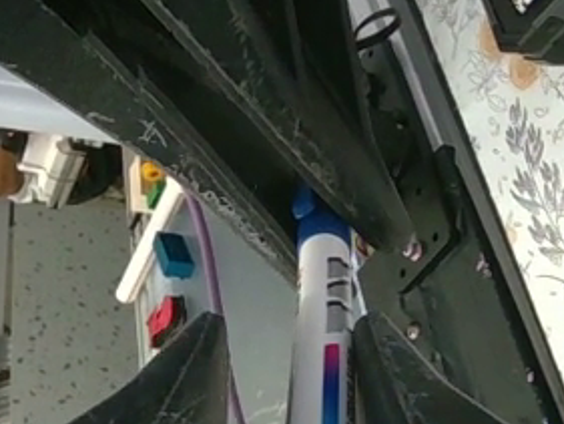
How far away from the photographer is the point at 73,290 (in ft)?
8.367

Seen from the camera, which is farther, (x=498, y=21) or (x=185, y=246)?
(x=185, y=246)

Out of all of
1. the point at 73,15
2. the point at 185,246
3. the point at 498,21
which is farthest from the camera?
the point at 185,246

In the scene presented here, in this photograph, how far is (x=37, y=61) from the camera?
0.569 feet

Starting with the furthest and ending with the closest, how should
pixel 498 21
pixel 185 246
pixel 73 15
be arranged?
pixel 185 246, pixel 498 21, pixel 73 15

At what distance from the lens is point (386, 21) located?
66.6 centimetres

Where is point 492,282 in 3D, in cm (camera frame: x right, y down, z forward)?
(12.5, 4.2, 51.5)

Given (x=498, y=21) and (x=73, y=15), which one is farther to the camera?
(x=498, y=21)

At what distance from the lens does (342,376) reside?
0.426 feet

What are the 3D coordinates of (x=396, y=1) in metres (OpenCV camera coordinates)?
(0.087, -0.161, 0.663)

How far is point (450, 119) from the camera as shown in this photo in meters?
0.593

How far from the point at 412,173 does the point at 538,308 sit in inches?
6.02

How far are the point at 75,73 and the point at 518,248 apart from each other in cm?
37.7

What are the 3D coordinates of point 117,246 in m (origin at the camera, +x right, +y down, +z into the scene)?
(-0.501, 0.105, 2.653)

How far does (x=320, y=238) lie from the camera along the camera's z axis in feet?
0.561

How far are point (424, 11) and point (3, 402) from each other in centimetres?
205.4

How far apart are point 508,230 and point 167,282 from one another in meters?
0.576

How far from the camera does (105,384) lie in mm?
2439

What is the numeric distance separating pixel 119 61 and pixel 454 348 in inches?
15.88

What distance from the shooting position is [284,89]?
173mm

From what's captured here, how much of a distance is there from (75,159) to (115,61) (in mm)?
1409

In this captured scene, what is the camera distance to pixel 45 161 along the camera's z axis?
1.563m
